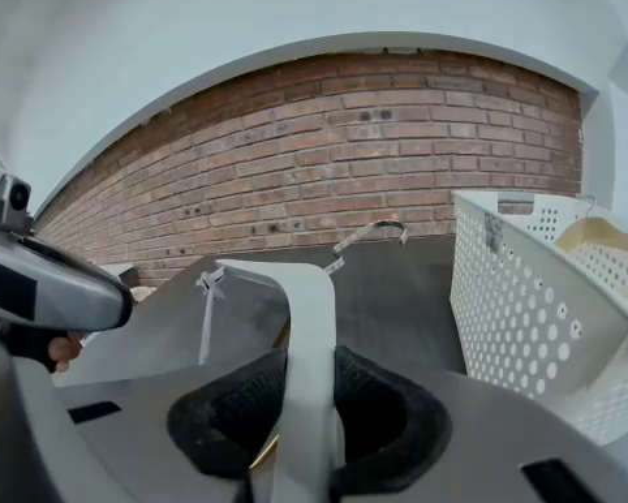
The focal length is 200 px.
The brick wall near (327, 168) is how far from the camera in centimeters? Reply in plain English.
By my estimate, the brick wall near (327, 168) is 65.9 cm from the camera.
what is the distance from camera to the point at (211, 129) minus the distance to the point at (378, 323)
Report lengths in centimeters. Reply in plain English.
The difference in camera distance, the point at (211, 129) minus the point at (378, 323), is 31.3 cm.
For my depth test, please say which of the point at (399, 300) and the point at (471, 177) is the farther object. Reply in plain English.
Measured from the camera, the farther of the point at (399, 300) and the point at (471, 177) is the point at (471, 177).
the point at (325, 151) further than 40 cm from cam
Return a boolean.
true
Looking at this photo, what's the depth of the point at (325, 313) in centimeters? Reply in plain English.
The camera is separated from the point at (325, 313) by 13.0 cm.
